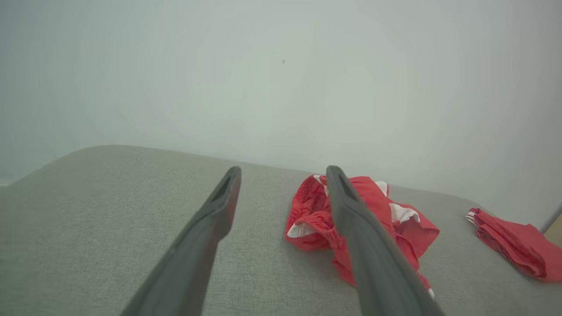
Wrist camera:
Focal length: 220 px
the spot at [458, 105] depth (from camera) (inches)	27
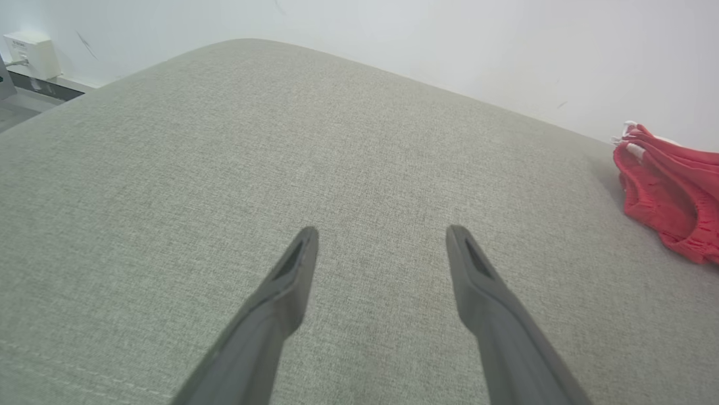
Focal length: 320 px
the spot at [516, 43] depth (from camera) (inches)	23
